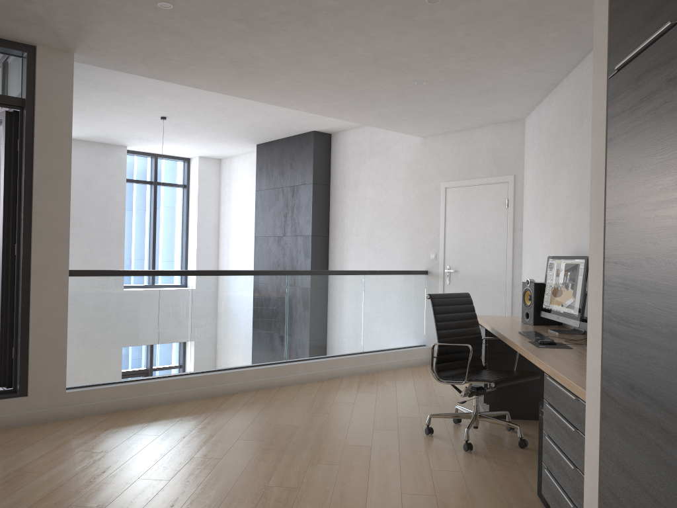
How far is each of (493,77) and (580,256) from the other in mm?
1683

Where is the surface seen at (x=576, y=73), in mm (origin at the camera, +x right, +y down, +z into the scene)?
(1775, -1350, 4379)

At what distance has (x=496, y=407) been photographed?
15.1ft

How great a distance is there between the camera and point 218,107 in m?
7.04

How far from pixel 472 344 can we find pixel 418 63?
6.97 ft

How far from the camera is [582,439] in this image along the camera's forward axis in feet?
7.50

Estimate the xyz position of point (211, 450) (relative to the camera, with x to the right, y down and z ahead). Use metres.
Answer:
(-0.80, 1.24, 3.71)

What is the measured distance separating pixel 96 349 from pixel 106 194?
565 centimetres

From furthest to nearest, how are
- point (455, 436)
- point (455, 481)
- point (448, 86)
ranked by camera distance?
1. point (448, 86)
2. point (455, 436)
3. point (455, 481)

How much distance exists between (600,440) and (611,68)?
1317mm

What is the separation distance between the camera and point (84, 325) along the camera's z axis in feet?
14.7

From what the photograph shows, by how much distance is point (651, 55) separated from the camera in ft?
5.71

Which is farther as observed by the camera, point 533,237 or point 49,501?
point 533,237

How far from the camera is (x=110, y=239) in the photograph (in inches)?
380

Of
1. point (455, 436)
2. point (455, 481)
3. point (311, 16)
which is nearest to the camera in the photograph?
point (455, 481)

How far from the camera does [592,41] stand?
3.86m

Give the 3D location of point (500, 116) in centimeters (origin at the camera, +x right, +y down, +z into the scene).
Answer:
(163, -139, 593)

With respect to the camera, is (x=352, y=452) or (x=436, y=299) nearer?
(x=352, y=452)

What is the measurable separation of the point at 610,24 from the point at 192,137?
7.63 meters

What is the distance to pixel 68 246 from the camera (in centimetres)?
432

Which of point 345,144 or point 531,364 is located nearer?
point 531,364

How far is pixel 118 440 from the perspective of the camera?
12.7 feet

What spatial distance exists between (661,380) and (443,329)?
2.51 meters
